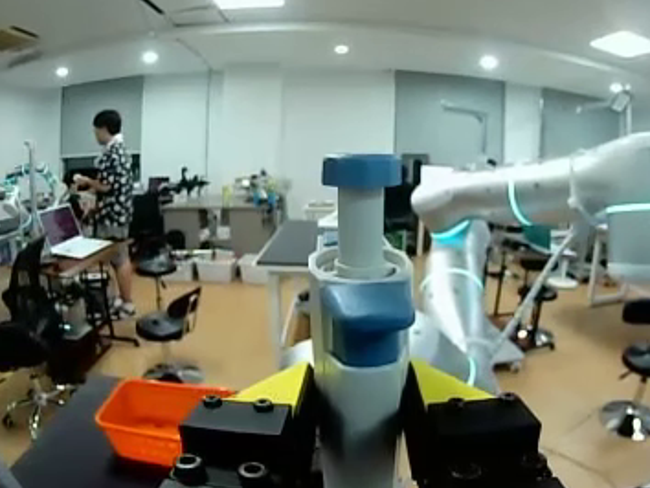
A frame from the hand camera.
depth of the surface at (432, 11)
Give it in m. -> 3.01 m
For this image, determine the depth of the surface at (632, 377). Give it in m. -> 1.87 m
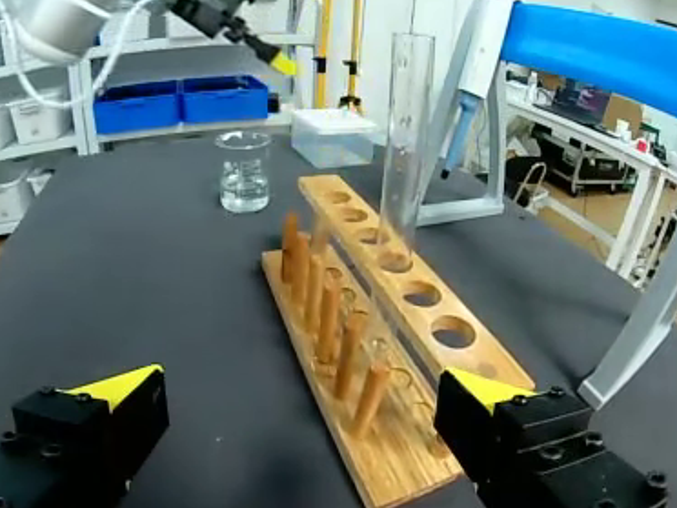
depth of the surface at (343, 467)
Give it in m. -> 0.19 m
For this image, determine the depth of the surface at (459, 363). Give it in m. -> 0.16 m
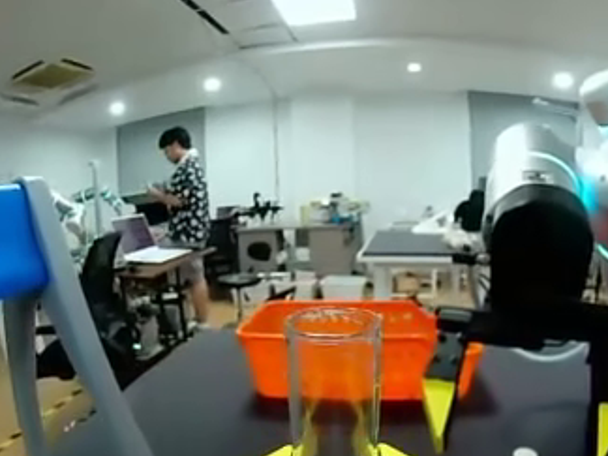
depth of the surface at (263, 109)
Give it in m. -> 5.53 m
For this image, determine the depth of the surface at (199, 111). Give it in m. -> 5.73 m
